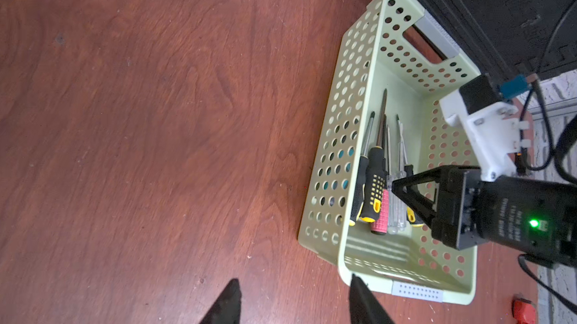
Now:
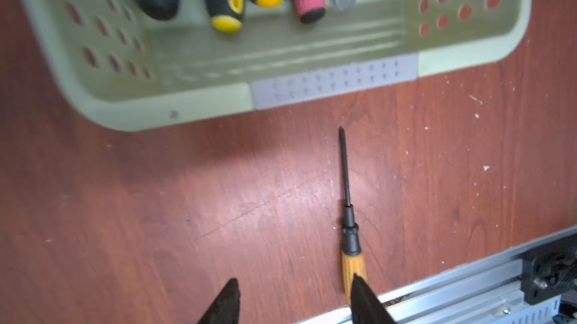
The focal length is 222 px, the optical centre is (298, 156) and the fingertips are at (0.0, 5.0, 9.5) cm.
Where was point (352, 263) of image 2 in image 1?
out of view
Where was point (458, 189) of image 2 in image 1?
out of view
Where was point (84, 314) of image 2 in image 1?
out of view
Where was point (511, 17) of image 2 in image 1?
[469, 287]
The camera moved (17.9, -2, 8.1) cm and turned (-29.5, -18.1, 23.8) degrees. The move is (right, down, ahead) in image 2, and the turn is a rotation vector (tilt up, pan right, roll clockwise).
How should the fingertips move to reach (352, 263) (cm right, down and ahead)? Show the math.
Same point in image 1: out of view, so can't triangulate
Depth by eye ≈ 20.4 cm
Right of the camera ≈ 5.0 cm
Down from the camera ≈ 9.2 cm
Offset = (right, down, depth) - fingertips = (5.0, 9.2, 20.4) - (0.0, 5.0, 9.5) = (5.0, 4.2, 10.9) cm
Is that point where the fingertips would close? no
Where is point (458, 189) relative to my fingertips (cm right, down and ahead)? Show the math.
Same point in image 1: out of view, so can't triangulate
Depth by eye ≈ 23.4 cm
Right of the camera ≈ 16.9 cm
Down from the camera ≈ 3.2 cm
Offset = (right, down, depth) - fingertips = (16.9, 3.2, 23.4) - (0.0, 5.0, 9.5) = (16.9, -1.8, 13.9) cm
Is that point where the fingertips would close? no
